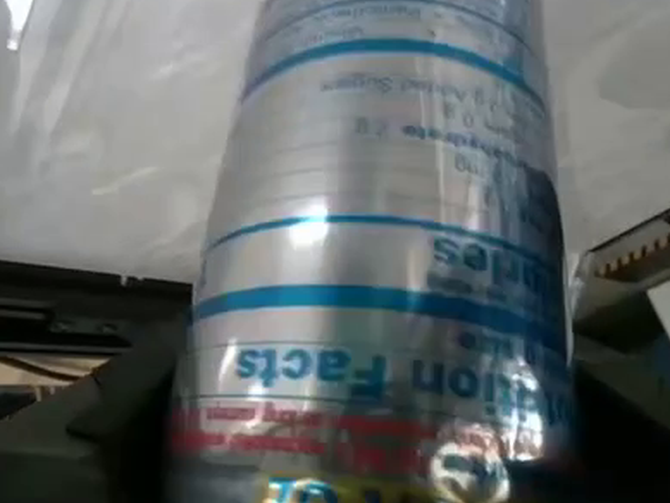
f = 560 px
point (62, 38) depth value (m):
0.153
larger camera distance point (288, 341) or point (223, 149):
point (223, 149)
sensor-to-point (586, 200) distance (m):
0.321
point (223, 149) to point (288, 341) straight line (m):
0.162
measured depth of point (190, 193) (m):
0.234
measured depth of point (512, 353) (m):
0.066
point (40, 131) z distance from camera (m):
0.183
